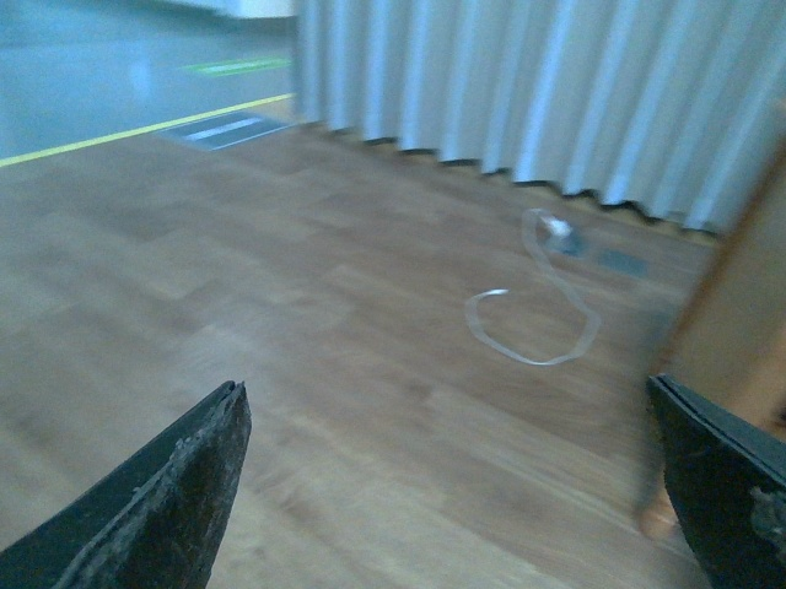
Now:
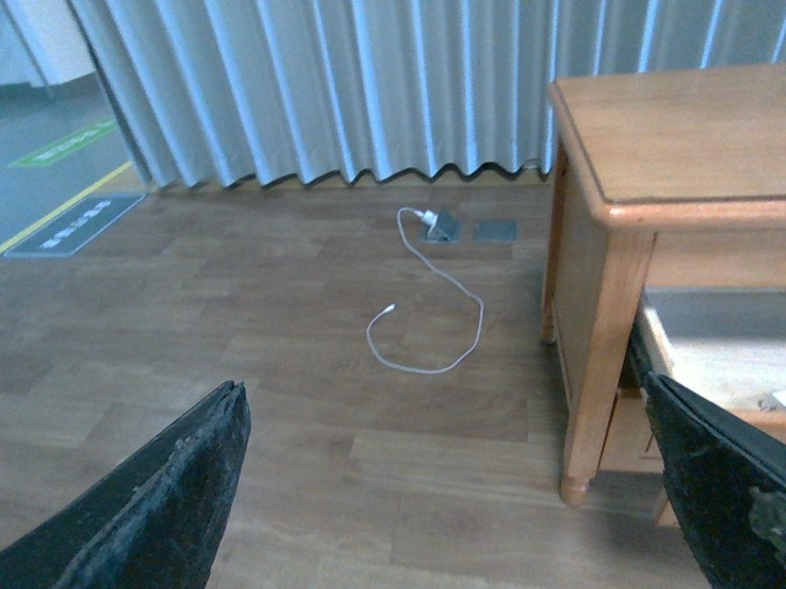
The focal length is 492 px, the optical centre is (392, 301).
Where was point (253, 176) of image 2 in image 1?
[394, 139]
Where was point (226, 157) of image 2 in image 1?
[380, 113]
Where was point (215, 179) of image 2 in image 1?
[359, 131]
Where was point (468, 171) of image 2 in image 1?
[607, 201]
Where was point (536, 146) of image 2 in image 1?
[686, 201]
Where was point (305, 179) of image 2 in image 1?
[444, 157]
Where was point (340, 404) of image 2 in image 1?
[427, 356]
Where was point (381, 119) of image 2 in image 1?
[540, 123]
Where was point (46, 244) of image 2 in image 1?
[194, 135]
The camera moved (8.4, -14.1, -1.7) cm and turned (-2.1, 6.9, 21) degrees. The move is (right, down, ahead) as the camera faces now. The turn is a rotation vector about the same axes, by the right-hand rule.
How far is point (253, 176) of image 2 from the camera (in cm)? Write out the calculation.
Match in image 1: (394, 139)
Lens distortion: small
Corrected for the turn = (394, 139) rotated by (2.1, -6.9, -21) degrees = (272, 138)
Disparity in y = 138 - 176 = -38 px
Pixels from centre = 138 - 301 = -163 px
Depth = (focal length * move down - pixels from centre * move ahead) / disparity = (492 * (-14.1) - (-163) * (-1.7)) / (-38) = (-6937.2 - 277.1) / (-38) = -7214.3 / (-38) = 189.8 cm
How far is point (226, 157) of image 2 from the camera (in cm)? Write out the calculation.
Match in image 1: (380, 113)
Lens distortion: small
Corrected for the turn = (380, 113) rotated by (2.1, -6.9, -21) degrees = (248, 117)
Disparity in y = 117 - 157 = -40 px
Pixels from centre = 117 - 301 = -184 px
Depth = (focal length * move down - pixels from centre * move ahead) / disparity = (492 * (-14.1) - (-184) * (-1.7)) / (-40) = (-6937.2 - 312.8) / (-40) = -7250 / (-40) = 181.2 cm
